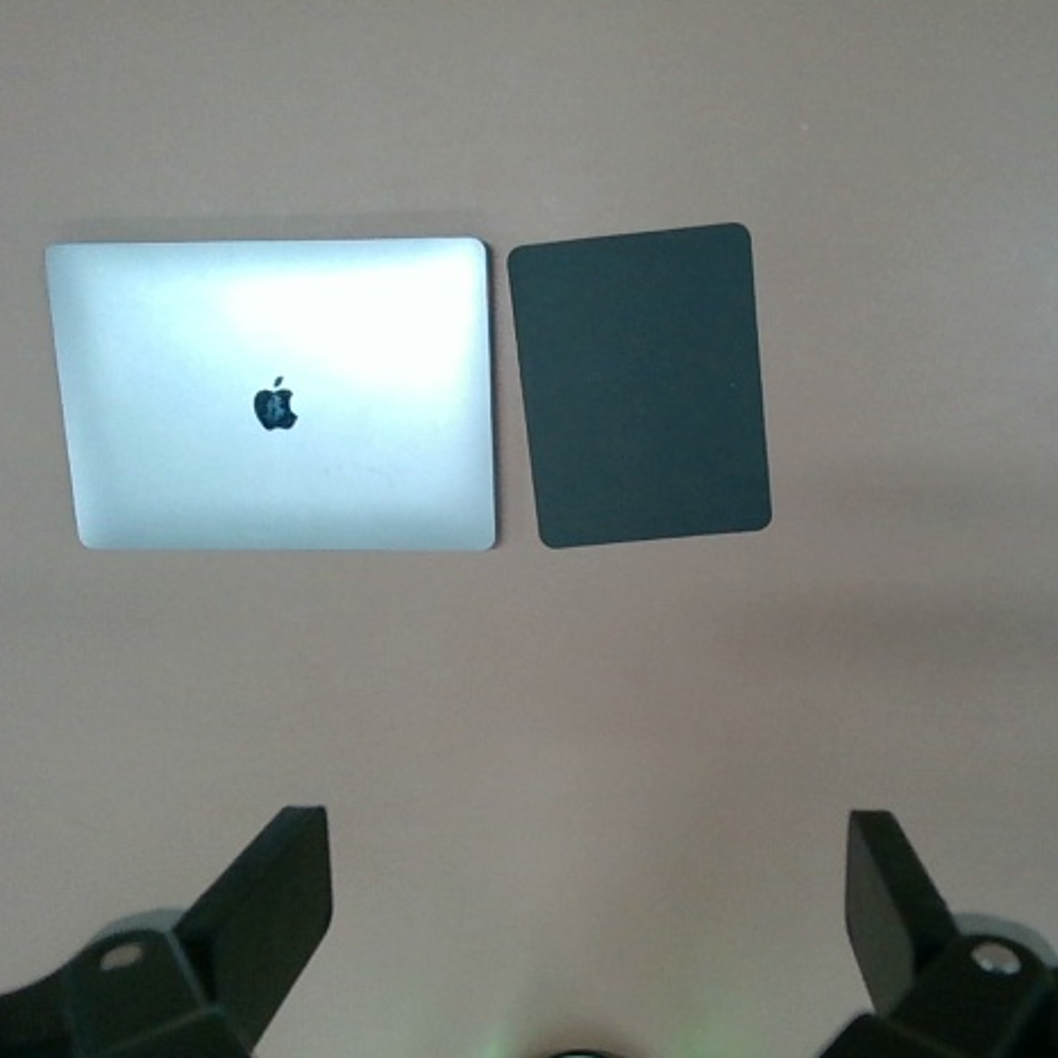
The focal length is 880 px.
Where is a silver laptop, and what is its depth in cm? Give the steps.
Position in the image: (269, 393)
Endpoints: (64, 399), (491, 393)
Apparent size = √((491 - 64)² + (399 - 393)²) = 427 px
Actual size ≈ 30.3 cm
Depth = focal length × actual size / apparent size = 880 × 30.3 / 427 = 62.4 cm
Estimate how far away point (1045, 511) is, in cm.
61.1
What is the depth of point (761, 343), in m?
0.596
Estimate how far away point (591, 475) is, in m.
0.614
